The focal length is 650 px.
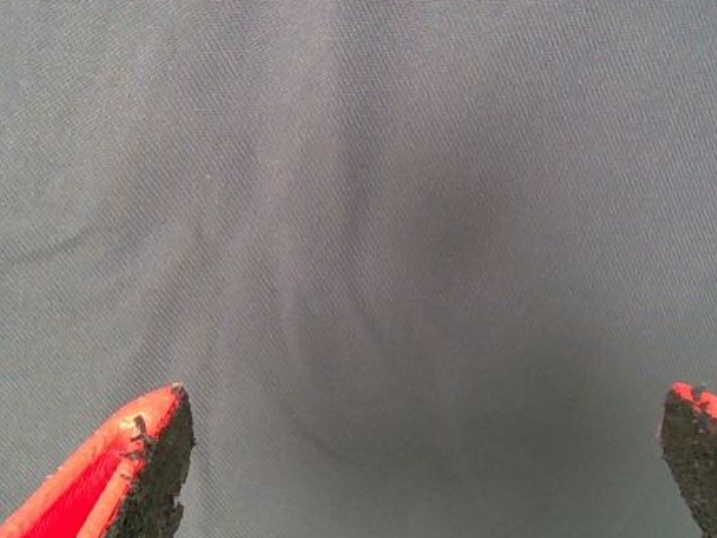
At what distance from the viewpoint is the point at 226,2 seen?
151 mm

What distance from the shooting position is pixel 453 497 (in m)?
0.20

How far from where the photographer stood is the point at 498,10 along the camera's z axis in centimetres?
16.0

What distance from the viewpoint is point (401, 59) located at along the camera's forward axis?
161 millimetres

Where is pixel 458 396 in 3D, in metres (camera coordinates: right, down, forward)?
(0.030, 0.038, 0.193)

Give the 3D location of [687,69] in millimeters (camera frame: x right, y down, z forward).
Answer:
(89, -54, 171)

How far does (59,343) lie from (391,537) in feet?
0.38

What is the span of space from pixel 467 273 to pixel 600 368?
0.06 meters

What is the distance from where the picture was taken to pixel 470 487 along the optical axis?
0.20 metres

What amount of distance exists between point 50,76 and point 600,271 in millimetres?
154

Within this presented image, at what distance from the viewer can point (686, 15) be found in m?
0.17

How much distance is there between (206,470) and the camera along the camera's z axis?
190mm

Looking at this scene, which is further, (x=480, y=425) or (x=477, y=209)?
(x=480, y=425)

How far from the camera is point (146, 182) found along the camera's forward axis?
0.16m

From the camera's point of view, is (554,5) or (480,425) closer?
(554,5)

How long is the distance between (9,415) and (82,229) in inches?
2.26

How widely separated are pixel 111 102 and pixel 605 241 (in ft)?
0.45

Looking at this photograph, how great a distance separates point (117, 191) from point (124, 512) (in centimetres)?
10.5

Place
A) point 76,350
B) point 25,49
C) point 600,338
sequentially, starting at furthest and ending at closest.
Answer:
point 600,338
point 76,350
point 25,49

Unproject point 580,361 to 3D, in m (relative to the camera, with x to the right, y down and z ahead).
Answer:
(0.068, 0.028, 0.195)

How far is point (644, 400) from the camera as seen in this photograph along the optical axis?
202 mm

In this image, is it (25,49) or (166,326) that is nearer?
(25,49)

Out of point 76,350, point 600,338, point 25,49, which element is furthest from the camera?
point 600,338
